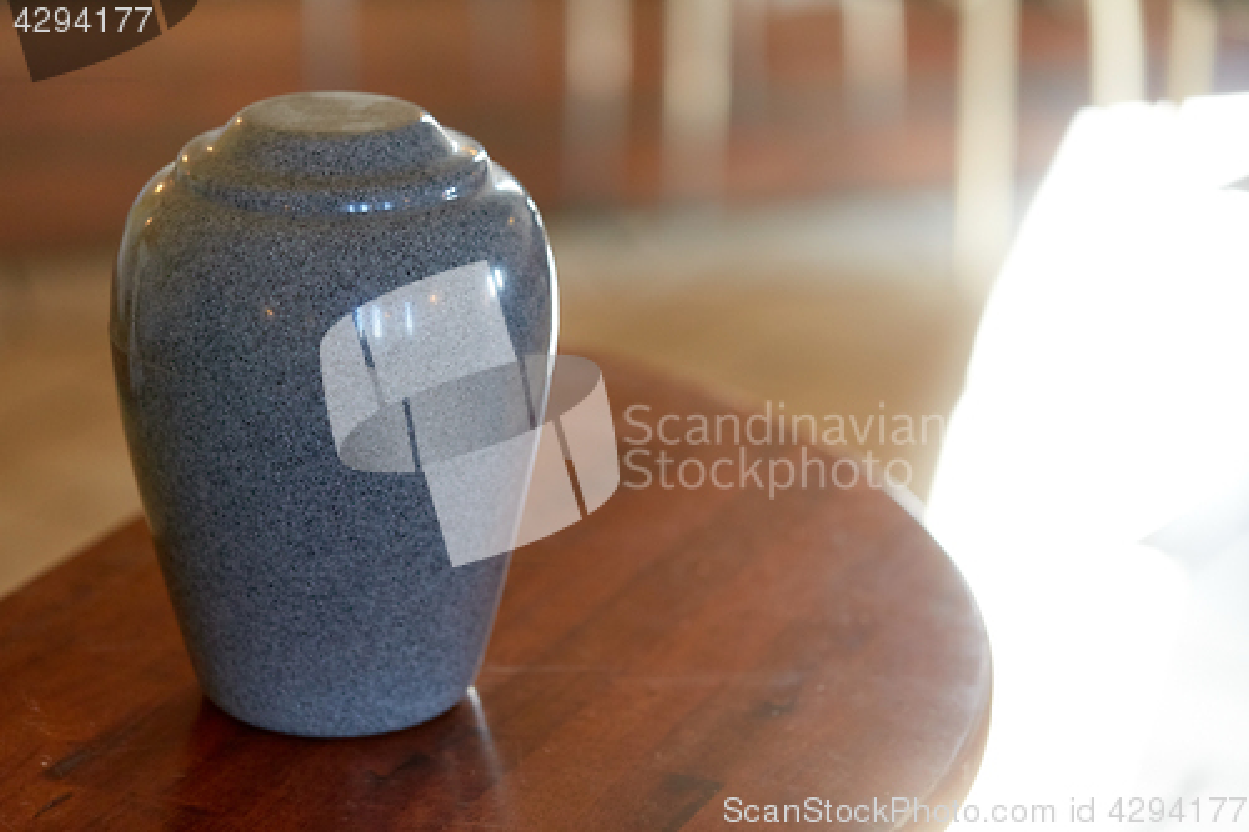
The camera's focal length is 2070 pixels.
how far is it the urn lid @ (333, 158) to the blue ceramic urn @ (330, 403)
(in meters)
about 0.102 m
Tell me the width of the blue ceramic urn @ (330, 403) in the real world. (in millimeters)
about 175 mm
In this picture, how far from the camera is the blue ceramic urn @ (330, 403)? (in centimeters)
about 84.5 cm
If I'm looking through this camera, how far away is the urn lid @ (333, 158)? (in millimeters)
about 858 mm
